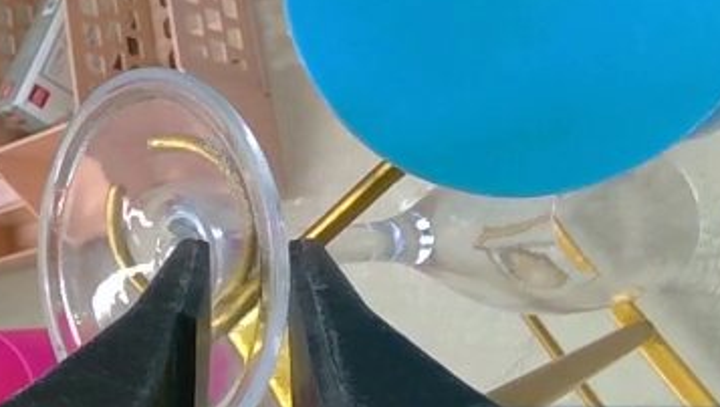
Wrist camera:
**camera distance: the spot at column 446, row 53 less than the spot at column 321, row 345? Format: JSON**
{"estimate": false}

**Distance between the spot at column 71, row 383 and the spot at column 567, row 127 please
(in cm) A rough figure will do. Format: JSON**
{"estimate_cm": 8}

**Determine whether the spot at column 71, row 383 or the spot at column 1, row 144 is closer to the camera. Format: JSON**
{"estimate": "spot at column 71, row 383"}

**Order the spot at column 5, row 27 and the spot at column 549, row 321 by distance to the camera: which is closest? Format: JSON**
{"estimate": "spot at column 549, row 321"}

